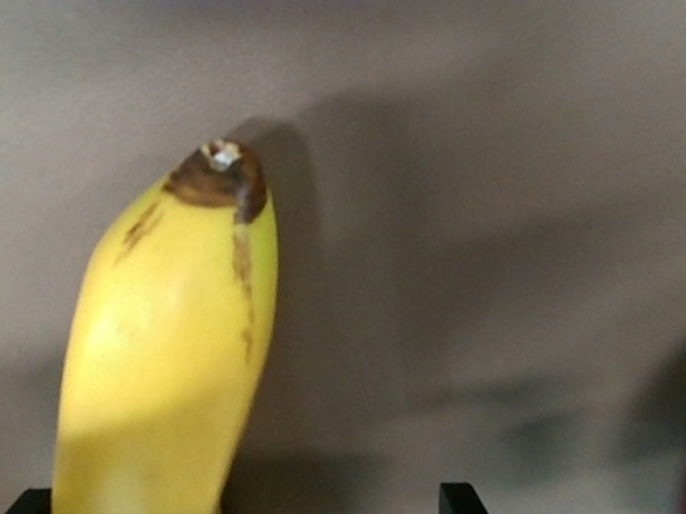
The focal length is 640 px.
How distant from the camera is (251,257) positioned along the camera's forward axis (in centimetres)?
10.2

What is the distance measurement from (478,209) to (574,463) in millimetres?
75

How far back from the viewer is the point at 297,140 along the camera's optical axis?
0.392 ft

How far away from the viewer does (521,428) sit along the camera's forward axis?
0.155 metres

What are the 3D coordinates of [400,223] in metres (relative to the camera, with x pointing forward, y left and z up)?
(0.128, -0.011, 0.007)

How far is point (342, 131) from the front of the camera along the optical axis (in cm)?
11.9

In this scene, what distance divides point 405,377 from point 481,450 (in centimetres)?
3.0

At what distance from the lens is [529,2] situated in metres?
0.108

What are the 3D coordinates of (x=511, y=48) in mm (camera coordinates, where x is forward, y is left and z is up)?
(112, -28, 35)

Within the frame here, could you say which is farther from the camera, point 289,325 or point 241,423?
point 289,325

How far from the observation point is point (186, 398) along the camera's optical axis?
10.6cm

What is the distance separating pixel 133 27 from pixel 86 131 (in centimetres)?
2.2

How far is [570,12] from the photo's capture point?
10.9 centimetres

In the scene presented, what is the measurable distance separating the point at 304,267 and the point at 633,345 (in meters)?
0.073

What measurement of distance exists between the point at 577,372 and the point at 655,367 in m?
0.016

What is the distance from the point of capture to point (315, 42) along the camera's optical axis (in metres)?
0.111

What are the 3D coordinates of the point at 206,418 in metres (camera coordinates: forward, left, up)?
(0.110, 0.024, -0.028)

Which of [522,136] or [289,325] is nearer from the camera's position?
[522,136]

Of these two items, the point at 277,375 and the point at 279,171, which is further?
the point at 277,375

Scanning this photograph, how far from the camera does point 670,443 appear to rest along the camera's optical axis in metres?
0.156
